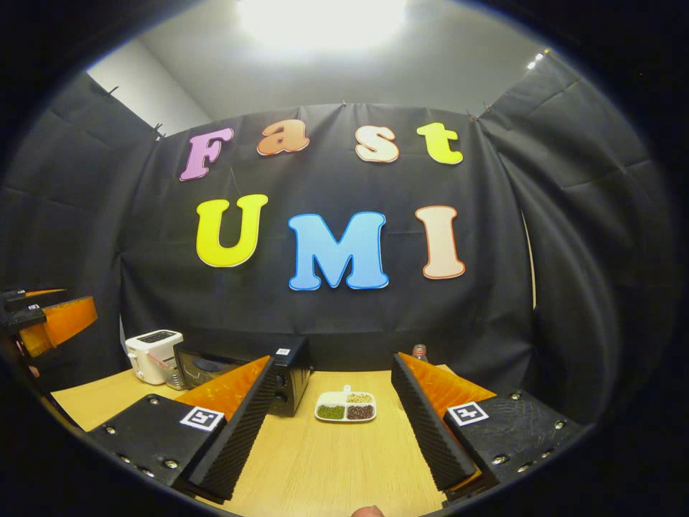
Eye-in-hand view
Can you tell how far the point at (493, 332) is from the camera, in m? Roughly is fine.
Its depth is about 0.67 meters.
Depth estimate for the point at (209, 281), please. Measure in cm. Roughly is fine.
Depth: 76 centimeters.
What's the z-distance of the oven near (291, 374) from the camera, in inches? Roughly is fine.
17 inches, roughly.
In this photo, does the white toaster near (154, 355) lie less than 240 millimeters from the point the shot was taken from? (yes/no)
no
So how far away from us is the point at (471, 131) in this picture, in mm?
827 millimeters or so.
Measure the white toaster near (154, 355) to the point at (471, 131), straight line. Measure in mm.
Approximately 1596 millimeters.
